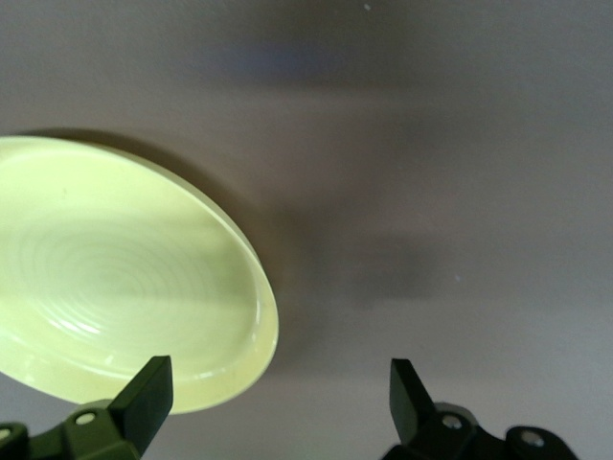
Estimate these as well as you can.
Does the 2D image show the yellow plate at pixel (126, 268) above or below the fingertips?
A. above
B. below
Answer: A
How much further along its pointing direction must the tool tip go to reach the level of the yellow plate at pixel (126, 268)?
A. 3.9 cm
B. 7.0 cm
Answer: A
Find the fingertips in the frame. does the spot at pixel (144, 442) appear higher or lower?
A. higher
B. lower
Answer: B
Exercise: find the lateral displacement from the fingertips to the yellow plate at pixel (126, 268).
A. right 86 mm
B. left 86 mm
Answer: B
